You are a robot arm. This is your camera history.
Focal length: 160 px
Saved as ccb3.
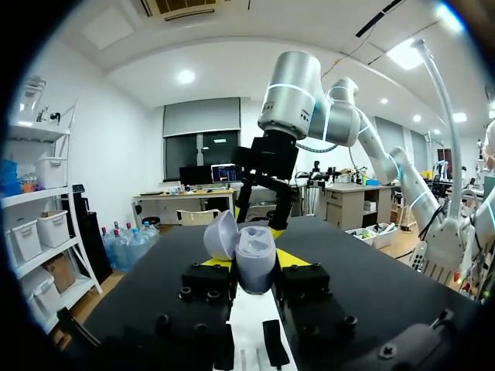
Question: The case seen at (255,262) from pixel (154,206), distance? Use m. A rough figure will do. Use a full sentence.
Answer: The case seen at (255,262) and pixel (154,206) are 3.2 metres apart.

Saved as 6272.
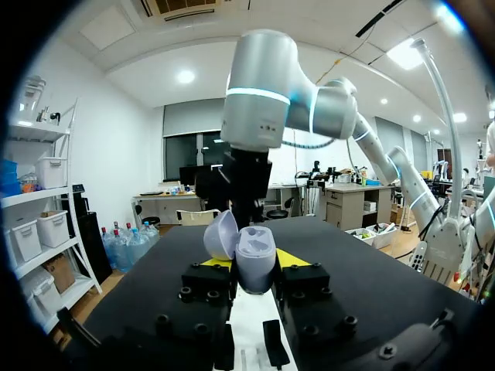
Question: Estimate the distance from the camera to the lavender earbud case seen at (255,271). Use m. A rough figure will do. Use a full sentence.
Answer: Looking through the camera, the lavender earbud case seen at (255,271) is about 0.1 metres away.

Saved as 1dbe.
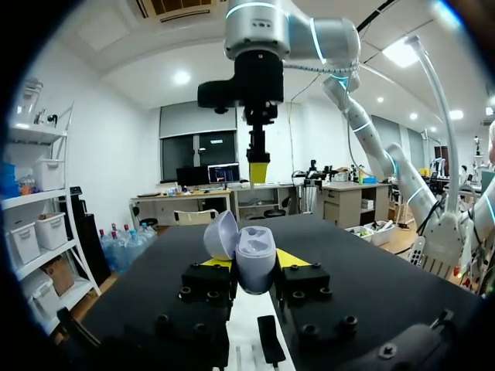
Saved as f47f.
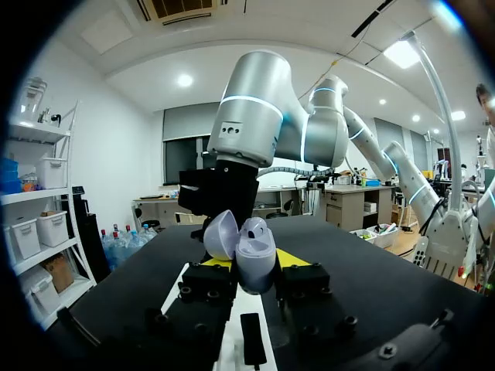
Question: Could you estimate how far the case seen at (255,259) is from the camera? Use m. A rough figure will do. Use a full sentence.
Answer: Along the camera's viewing axis, the case seen at (255,259) is 0.1 metres out.

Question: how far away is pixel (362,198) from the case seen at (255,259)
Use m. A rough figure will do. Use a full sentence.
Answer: Between the case seen at (255,259) and pixel (362,198), the distance is 2.0 metres.

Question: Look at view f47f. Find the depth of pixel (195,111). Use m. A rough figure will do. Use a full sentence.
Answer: The distance between the lens and pixel (195,111) is 2.8 metres.

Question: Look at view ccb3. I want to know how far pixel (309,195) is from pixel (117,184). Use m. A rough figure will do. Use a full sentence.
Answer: Pixel (117,184) lies at a distance from pixel (309,195) of about 3.0 metres.

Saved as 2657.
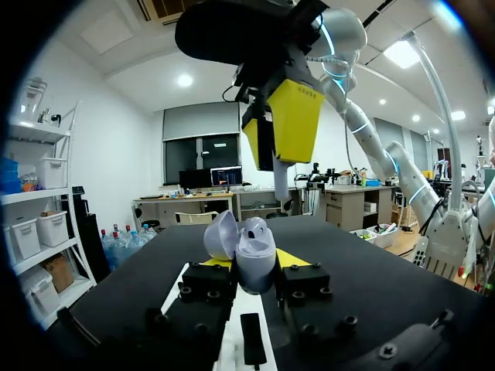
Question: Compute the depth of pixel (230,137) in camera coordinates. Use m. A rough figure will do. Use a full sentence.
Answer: The distance from the camera to pixel (230,137) is 2.9 metres.

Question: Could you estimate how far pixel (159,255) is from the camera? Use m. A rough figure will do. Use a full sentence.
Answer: Seen from the camera, pixel (159,255) lies at a depth of 0.4 metres.

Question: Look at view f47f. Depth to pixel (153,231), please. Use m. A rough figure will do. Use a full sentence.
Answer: The depth at pixel (153,231) is 1.6 metres.

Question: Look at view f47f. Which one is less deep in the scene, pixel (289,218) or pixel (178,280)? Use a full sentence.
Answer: Weighing pixel (289,218) against pixel (178,280) for camera distance, the nearer is pixel (178,280).

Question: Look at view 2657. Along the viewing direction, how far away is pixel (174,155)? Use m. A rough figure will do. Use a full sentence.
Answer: The distance between the lens and pixel (174,155) is 2.9 metres.

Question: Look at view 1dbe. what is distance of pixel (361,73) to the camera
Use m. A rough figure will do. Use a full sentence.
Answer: In camera coordinates, pixel (361,73) has a depth of 1.6 metres.

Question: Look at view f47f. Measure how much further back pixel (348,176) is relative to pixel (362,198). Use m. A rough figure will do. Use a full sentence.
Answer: The distance from the camera to pixel (348,176) exceeds that to pixel (362,198) by 0.7 metres.

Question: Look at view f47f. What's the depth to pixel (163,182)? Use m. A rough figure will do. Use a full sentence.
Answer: Pixel (163,182) appears at a camera distance of 2.8 metres.

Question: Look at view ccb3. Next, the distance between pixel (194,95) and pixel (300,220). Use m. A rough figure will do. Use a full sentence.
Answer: Measured in 3D, the distance from pixel (194,95) to pixel (300,220) is 2.9 metres.

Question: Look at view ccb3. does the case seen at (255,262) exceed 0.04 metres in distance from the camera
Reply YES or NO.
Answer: YES

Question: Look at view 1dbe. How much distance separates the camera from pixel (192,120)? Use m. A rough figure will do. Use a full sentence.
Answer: From the lens, pixel (192,120) is about 2.7 metres away.

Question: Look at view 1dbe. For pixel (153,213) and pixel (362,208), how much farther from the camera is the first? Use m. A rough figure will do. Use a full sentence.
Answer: Measured from the camera, pixel (153,213) sits behind pixel (362,208) by 0.8 metres.

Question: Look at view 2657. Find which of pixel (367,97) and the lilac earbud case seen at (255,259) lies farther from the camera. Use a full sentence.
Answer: Out of pixel (367,97) and the lilac earbud case seen at (255,259), the one further from the camera is pixel (367,97).

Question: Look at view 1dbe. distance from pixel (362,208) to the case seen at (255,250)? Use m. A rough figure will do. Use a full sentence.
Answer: The estimated distance from the case seen at (255,250) to pixel (362,208) is 2.3 metres.

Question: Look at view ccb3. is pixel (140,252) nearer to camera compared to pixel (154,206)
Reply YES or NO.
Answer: YES

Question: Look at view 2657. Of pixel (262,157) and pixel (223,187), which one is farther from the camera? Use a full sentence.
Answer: Of the two, pixel (223,187) and pixel (262,157), the farther is pixel (223,187).

